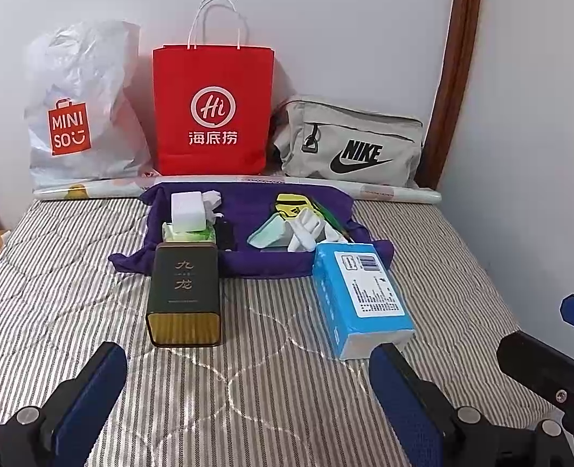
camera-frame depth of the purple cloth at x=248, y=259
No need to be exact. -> 44 cm
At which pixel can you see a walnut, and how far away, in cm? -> I can't find the walnut in this picture.
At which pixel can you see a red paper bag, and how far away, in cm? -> x=213, y=108, 59 cm
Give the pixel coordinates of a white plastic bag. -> x=81, y=108
